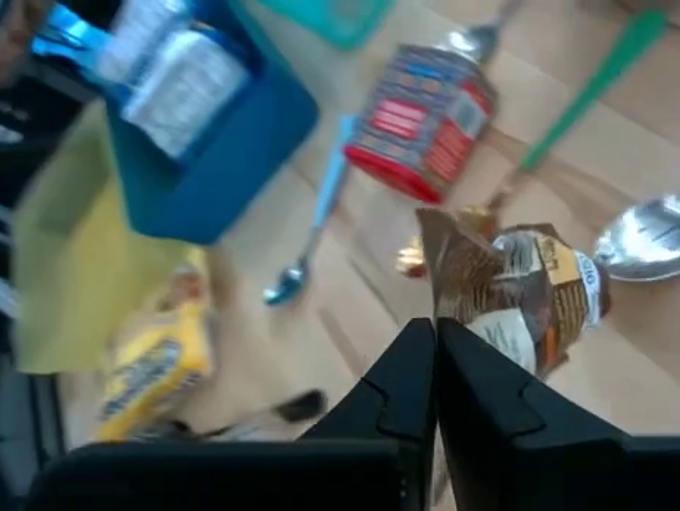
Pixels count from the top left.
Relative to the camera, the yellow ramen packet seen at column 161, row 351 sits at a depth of 0.360 m.
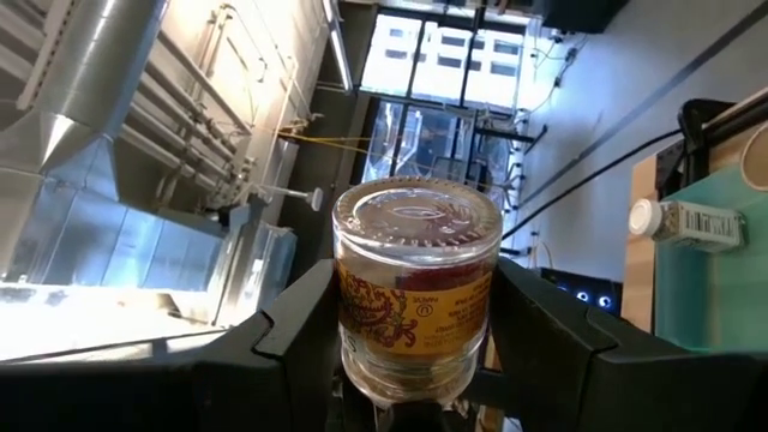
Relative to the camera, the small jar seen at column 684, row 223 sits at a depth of 0.438 m.
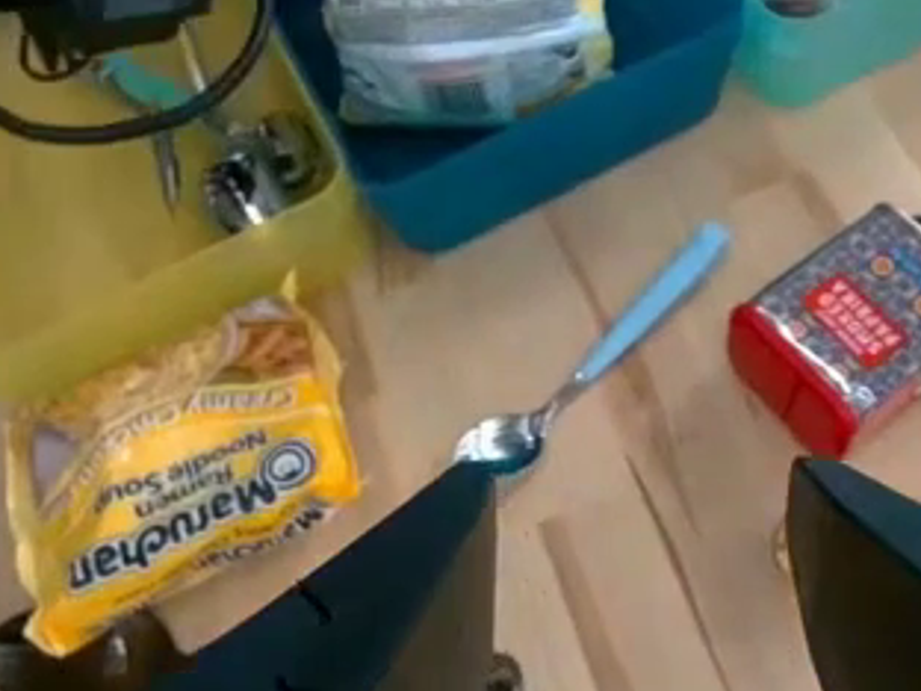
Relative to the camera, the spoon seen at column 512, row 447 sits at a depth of 0.385 m.
